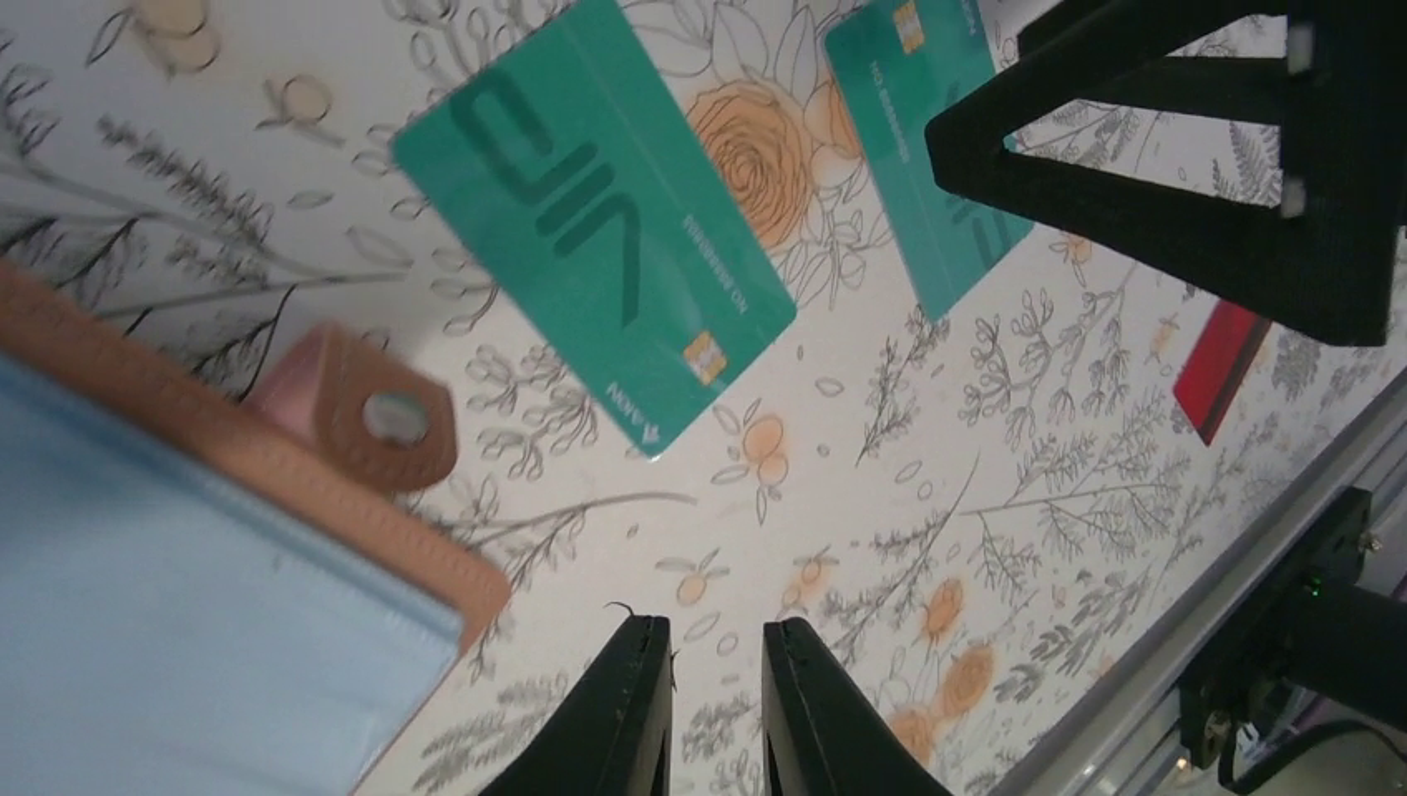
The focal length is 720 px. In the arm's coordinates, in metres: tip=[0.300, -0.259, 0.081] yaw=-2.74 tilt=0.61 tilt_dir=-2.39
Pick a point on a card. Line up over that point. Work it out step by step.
Card: at (559, 166)
Where the gripper would land: (535, 493)
Error right in the image: about 0.009 m
Error up in the image: about 0.068 m
Image right, in the arm's axes = (cos(yaw), sin(yaw)) = (cos(-2.74), sin(-2.74)) = (-0.920, -0.391)
Image up, in the arm's axes = (-sin(yaw), cos(yaw)) = (0.391, -0.920)
Move = error right * image right + error up * image up = 0.009 * (-0.920, -0.391) + 0.068 * (0.391, -0.920) = (0.018, -0.066) m
Goal = tip + move = (0.300, -0.259) + (0.018, -0.066) = (0.318, -0.325) m
Distance to move = sqrt(0.018^2 + (-0.066)^2) = 0.068 m
Lined up already (within 0.02 m)? 0.068 >= 0.02, so no
